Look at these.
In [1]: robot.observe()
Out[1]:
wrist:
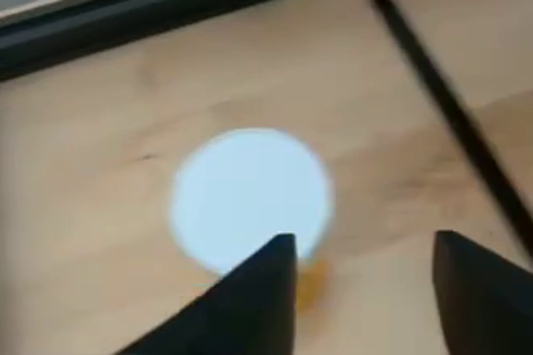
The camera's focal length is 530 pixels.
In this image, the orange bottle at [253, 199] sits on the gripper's left.
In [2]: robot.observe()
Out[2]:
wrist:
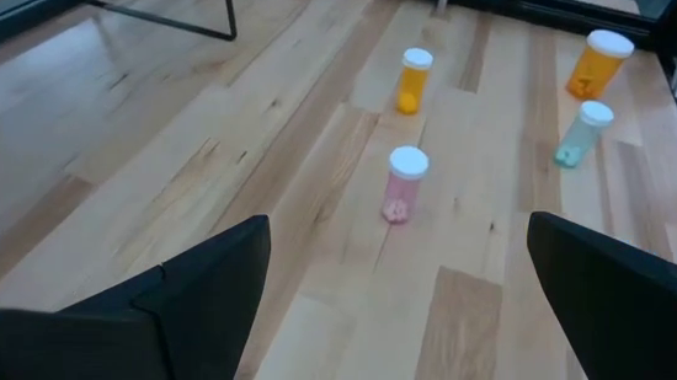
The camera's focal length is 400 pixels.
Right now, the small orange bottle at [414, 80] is 11.4 inches from the gripper tips.
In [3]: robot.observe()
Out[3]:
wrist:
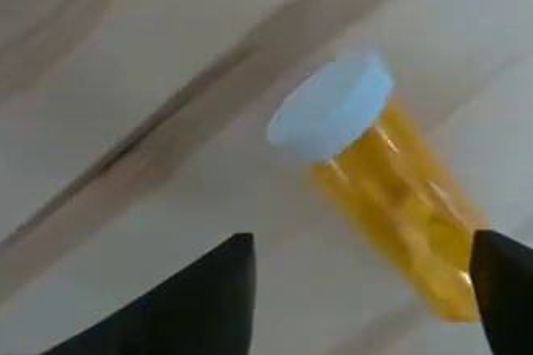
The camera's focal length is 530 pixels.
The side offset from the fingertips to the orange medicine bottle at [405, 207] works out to 0.4 inches right.
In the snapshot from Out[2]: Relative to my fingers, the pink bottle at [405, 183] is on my right.
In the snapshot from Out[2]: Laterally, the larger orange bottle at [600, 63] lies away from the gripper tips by 9.6 inches right.
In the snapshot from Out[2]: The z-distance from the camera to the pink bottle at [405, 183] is 10.8 inches.
